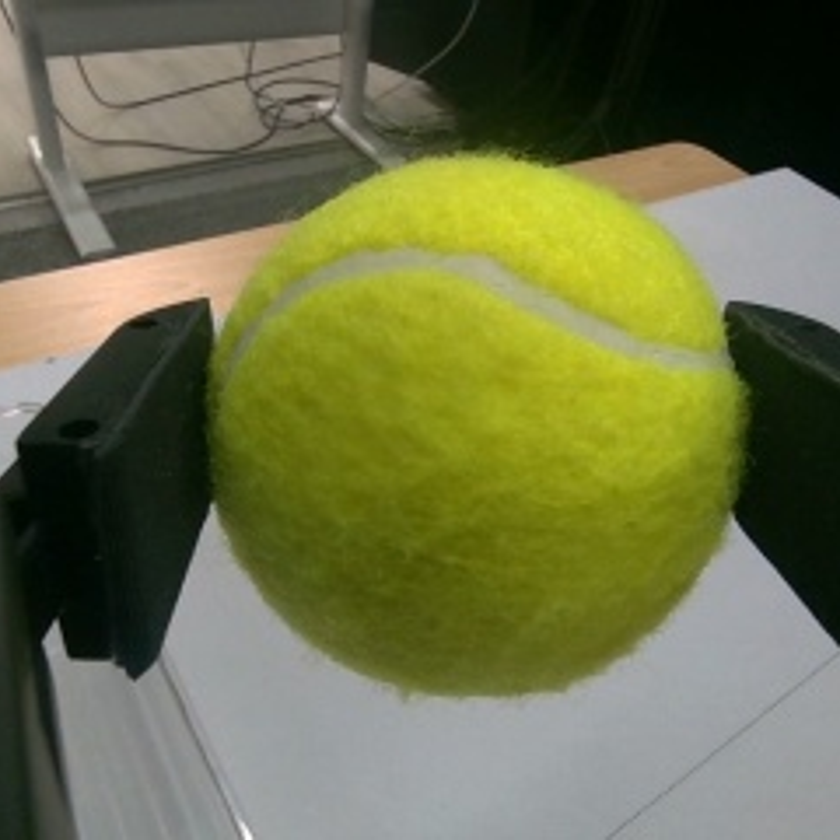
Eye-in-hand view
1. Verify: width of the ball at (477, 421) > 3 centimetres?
Yes.
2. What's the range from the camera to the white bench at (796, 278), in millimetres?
520 millimetres.
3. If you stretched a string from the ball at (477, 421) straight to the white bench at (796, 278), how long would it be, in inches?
20.4 inches.
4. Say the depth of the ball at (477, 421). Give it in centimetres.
8.0 centimetres.
